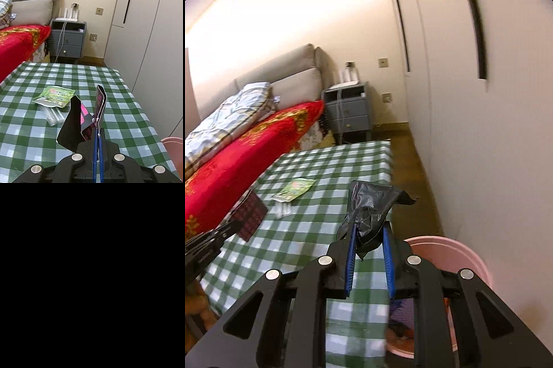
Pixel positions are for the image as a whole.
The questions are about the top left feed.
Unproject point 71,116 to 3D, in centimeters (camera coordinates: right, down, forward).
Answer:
(-2.2, 2.7, 14.1)

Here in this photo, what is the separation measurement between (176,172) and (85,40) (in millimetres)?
1570

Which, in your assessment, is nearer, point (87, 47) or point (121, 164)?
point (121, 164)

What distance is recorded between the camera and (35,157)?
207 mm

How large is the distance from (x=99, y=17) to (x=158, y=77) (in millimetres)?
1160

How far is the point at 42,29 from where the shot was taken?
3.119 ft

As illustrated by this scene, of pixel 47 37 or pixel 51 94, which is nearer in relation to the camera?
pixel 51 94

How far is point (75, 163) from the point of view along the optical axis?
0.069 metres

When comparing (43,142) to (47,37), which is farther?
(47,37)

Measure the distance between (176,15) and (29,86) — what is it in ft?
2.300

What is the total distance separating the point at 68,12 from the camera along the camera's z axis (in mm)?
1293

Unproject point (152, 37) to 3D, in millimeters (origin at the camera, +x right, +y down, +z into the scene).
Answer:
(347, -316, 650)

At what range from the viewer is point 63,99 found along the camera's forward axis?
1.228 feet

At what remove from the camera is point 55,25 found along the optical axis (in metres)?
1.127

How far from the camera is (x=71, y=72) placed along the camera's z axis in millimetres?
557

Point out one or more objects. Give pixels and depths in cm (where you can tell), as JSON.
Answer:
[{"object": "green checked table", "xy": [35, 151], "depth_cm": 21.9}, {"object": "green packet", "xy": [54, 96]}, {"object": "grey nightstand", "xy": [67, 40], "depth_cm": 116.1}]

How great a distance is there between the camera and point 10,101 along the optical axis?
0.329 m

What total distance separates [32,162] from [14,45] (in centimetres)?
51.1
